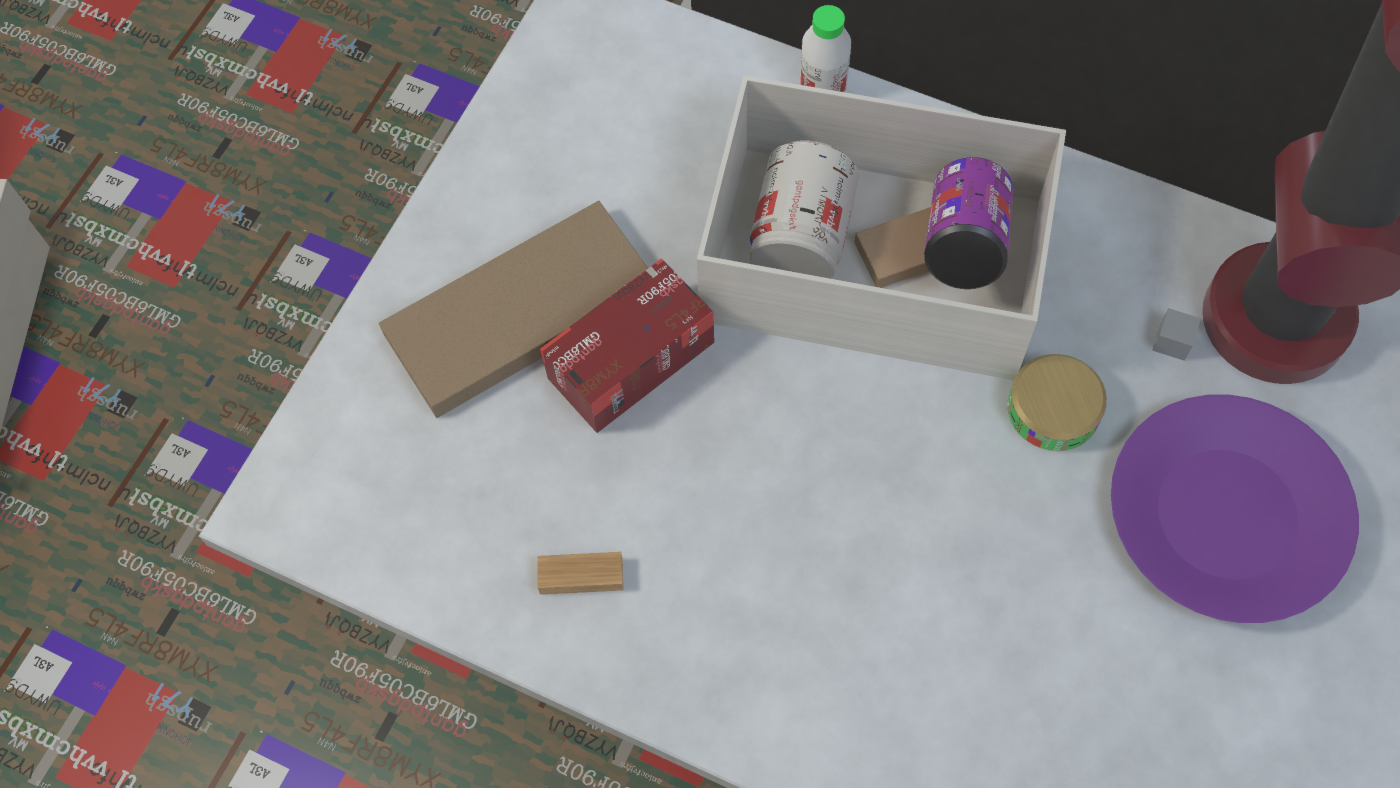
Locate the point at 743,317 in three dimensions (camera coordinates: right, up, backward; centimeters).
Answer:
(4.0, 7.1, -150.8)

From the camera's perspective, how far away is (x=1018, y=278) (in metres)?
1.544

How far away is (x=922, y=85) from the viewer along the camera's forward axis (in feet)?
7.164

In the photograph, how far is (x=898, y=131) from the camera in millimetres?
1526

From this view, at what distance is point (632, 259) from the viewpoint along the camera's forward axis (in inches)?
60.43

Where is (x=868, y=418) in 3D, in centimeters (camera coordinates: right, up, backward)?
(15.5, -2.3, -149.0)

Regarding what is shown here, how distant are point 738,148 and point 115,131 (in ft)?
4.943

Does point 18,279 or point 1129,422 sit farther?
point 18,279

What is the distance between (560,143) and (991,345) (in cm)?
48.3

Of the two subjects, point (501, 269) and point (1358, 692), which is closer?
point (1358, 692)

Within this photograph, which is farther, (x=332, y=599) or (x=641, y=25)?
(x=641, y=25)

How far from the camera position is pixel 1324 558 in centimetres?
140.8

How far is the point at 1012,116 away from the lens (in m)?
2.155

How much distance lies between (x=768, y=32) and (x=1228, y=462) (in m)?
1.028

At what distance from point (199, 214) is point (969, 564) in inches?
63.46

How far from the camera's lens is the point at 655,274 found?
4.870 feet

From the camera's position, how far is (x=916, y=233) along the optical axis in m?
1.544

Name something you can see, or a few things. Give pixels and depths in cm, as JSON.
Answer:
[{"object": "bottle", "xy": [826, 51], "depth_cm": 154.6}, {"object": "box", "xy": [510, 308], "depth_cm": 151.6}]
